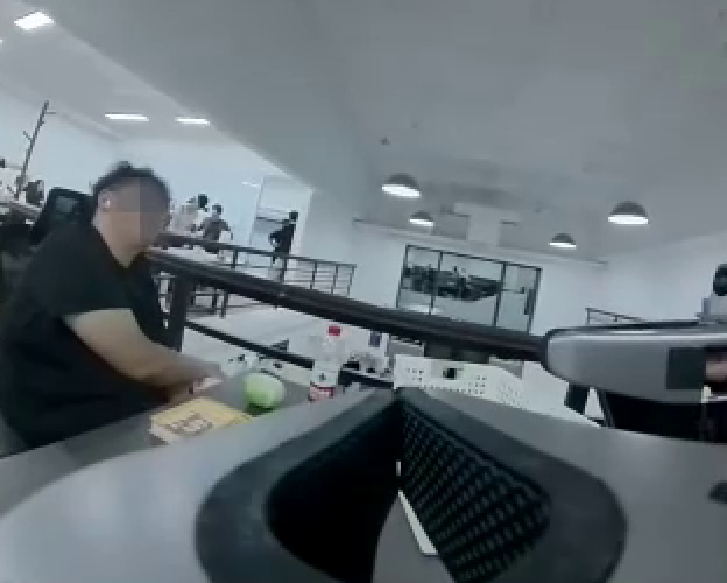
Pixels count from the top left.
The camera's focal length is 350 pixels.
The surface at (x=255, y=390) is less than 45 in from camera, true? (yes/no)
yes

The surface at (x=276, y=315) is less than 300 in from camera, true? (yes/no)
yes

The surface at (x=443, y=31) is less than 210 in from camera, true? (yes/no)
yes

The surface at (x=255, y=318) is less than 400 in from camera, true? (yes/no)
yes

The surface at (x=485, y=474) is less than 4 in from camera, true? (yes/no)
yes

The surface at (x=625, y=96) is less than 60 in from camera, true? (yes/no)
no

